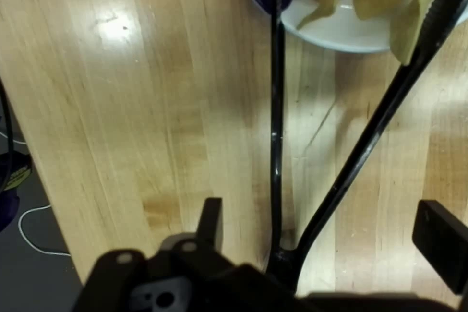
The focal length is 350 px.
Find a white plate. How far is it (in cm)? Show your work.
Location: (345, 34)
Edge pixels: (285, 26), (389, 26)
Size in pixels = 389 - 285 = 104 px
True size ~ 4.6 cm
Distance = focal length * true size / size in pixels = 350 * 4.6 / 104 = 15.5 cm
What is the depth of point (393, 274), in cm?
24.3
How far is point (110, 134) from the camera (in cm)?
22.2
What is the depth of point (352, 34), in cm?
16.0
